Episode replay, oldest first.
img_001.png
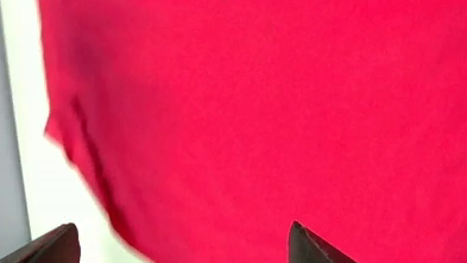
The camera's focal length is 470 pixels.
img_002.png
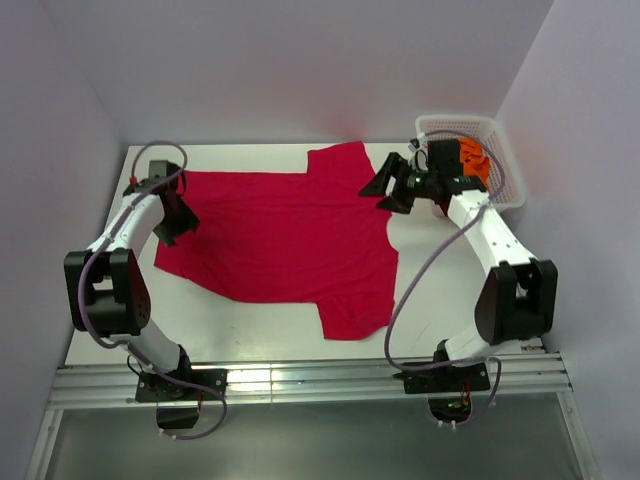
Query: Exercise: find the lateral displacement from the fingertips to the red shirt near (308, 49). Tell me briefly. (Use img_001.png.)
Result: 7.9 centimeters right, more or less.
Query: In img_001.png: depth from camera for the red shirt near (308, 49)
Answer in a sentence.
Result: It's 32.1 centimeters away.
